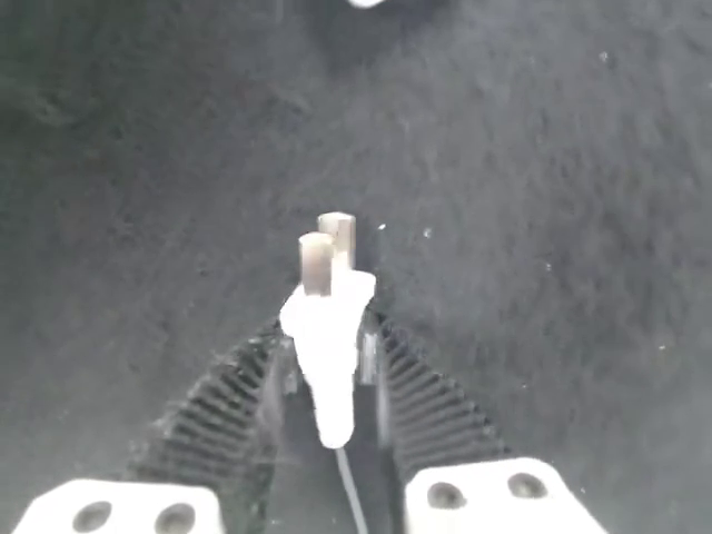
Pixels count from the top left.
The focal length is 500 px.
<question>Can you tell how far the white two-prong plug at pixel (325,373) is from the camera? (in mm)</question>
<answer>113 mm.</answer>
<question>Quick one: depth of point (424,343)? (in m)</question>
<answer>0.120 m.</answer>
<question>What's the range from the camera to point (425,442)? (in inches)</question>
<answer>3.4 in.</answer>
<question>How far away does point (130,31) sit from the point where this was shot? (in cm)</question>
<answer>9.6 cm.</answer>
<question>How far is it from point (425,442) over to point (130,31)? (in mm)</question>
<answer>92 mm.</answer>
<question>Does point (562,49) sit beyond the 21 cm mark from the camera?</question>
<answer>Nope.</answer>
